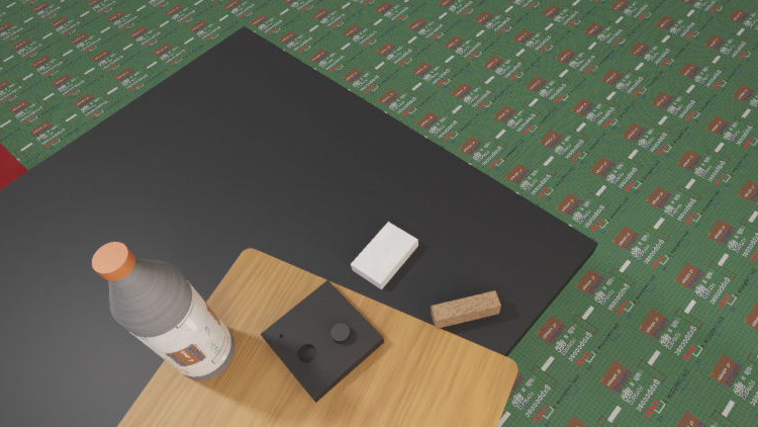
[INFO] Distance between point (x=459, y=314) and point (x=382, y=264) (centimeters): 11.3 centimetres
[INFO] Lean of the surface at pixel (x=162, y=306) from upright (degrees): 26 degrees
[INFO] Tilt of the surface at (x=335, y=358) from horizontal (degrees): 0 degrees
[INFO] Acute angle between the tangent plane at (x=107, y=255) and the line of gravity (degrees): 90 degrees
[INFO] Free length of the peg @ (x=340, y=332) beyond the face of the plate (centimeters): 0.9 centimetres
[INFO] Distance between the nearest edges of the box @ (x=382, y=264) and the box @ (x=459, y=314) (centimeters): 6.7 centimetres
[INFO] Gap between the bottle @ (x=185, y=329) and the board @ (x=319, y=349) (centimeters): 3.4 centimetres
